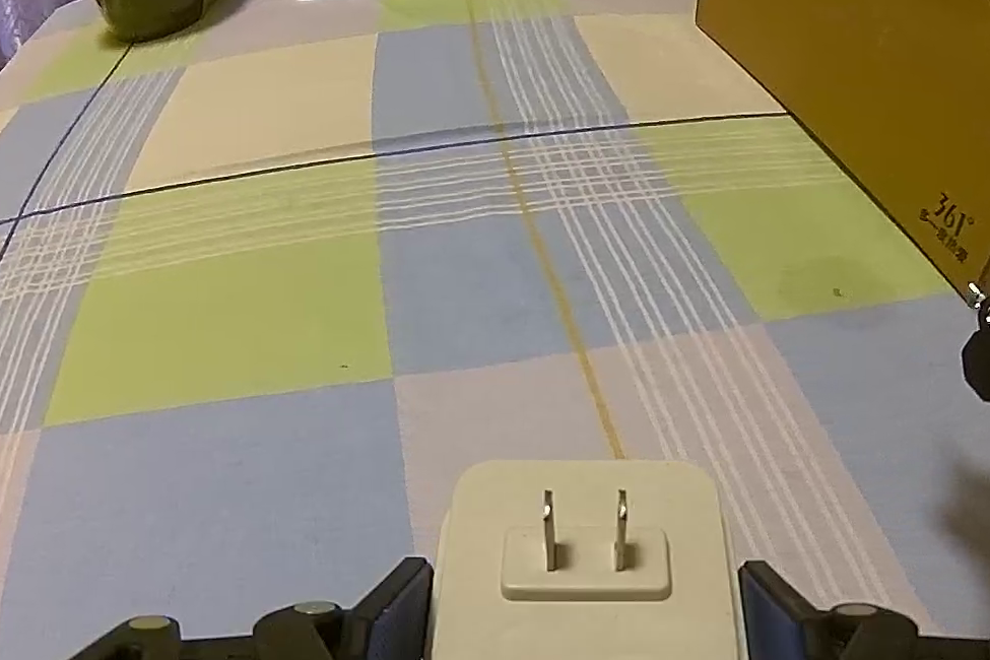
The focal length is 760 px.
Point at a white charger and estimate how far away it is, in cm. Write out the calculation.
Position in the image: (588, 641)
Edges: (432, 616), (740, 616)
Apparent size = 740 - 432 = 308 px
True size ≈ 5.5 cm
Distance = focal length * true size / apparent size = 760 * 5.5 / 308 = 13.6 cm
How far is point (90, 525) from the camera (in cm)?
21.7
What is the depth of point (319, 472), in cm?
24.1
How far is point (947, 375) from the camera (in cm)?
28.7
